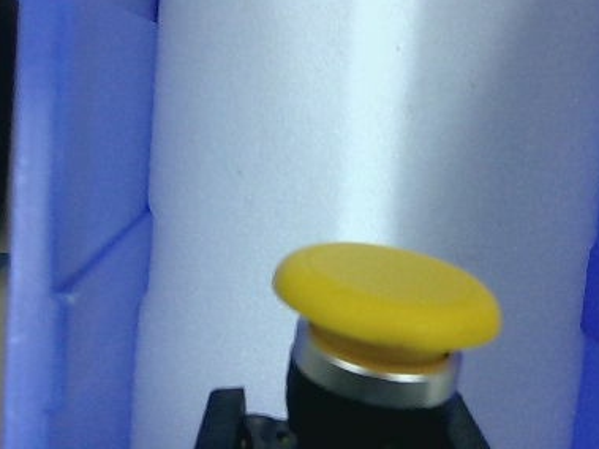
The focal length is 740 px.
<question>Depth of pixel <109, 184> from the viewer? Measure in centimetres. Leave out the unit.</question>
<answer>21.6</answer>
<question>How far back from the lens is pixel <587, 419>? Measure in centimetres. Leave out the unit.</question>
<answer>28.1</answer>
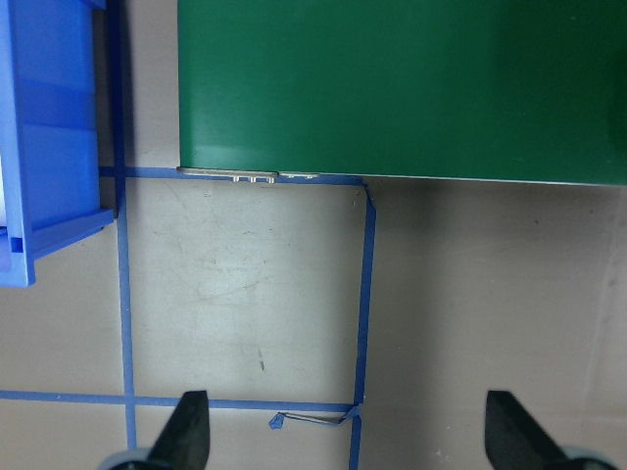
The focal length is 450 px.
<question>Depth of pixel <153, 181> from the viewer? Measure in centimetres. Leave out the unit.</question>
<answer>43.0</answer>
<question>How far back from the lens is pixel <101, 410>? Measure in centimetres. Leave out the unit.</question>
<answer>47.8</answer>
